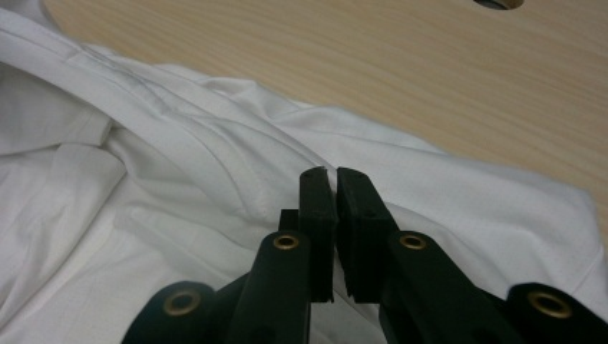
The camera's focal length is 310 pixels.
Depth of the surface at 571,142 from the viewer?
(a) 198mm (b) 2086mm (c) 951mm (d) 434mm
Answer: a
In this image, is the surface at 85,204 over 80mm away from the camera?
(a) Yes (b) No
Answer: a
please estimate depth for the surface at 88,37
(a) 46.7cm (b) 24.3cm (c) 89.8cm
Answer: b
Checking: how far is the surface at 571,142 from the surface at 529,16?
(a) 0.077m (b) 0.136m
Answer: b
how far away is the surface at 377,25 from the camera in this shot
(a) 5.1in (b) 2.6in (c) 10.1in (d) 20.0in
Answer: c
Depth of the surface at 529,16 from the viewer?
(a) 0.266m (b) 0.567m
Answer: a
